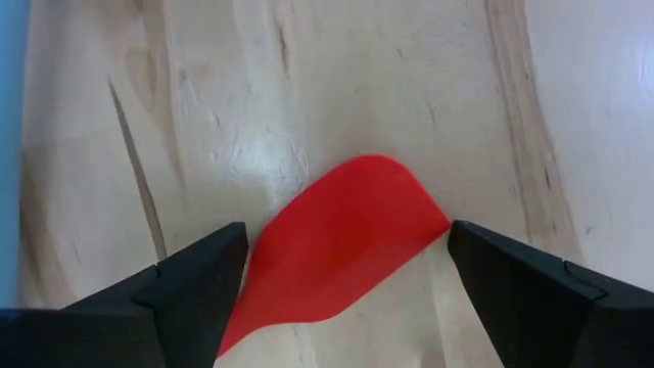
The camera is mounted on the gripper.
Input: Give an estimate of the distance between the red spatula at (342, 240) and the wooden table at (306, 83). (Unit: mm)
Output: 40 mm
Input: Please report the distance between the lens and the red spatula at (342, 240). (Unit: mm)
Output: 86 mm
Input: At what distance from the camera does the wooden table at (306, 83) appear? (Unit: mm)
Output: 78 mm
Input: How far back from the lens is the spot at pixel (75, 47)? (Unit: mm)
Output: 76 mm
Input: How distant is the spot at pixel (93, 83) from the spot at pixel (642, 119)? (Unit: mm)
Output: 132 mm
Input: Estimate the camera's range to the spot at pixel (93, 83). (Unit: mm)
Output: 78 mm
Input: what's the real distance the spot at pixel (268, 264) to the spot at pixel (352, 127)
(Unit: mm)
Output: 41 mm
